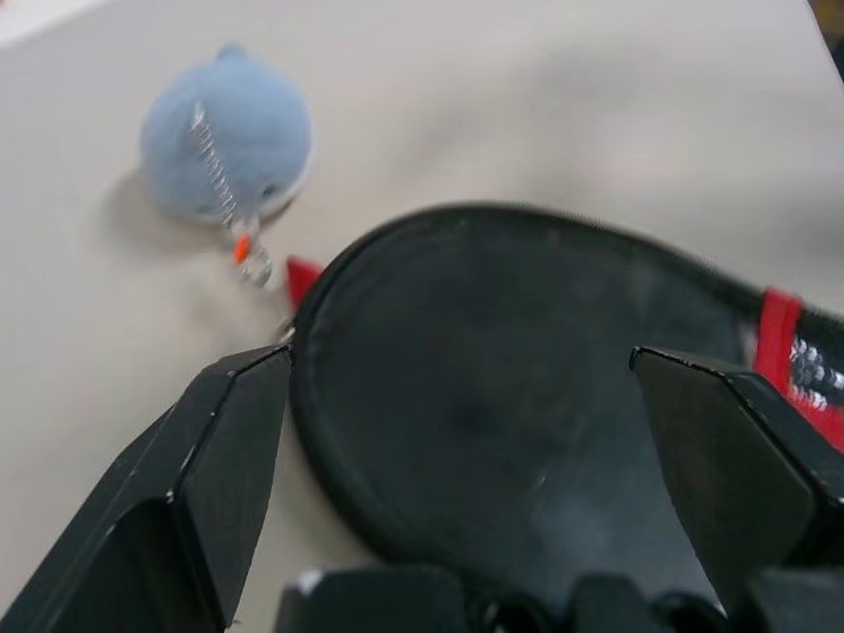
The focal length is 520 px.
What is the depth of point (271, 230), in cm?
23.5
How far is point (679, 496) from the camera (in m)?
0.09
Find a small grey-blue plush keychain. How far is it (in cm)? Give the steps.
Location: (228, 137)
Endpoints: (187, 220), (298, 93)
Apparent size = sqrt((298 - 187)^2 + (220 - 93)^2) = 169 px
Real size: about 7.5 cm
Depth = focal length * real size / apparent size = 520 * 7.5 / 169 = 23.1 cm
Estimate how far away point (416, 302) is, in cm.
20.0
